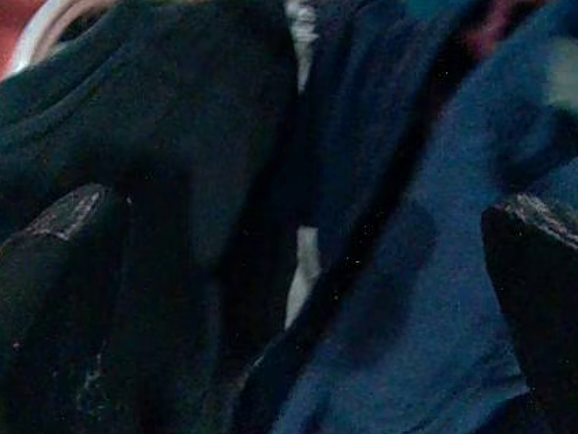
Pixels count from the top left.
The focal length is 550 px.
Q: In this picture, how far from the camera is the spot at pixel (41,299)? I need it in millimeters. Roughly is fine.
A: 66 mm
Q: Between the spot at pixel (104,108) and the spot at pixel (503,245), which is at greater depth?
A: the spot at pixel (104,108)
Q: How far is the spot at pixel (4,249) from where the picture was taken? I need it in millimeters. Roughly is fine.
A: 75 mm
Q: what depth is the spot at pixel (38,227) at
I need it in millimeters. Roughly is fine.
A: 78 mm
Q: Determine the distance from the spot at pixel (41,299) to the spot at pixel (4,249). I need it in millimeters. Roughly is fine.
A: 14 mm
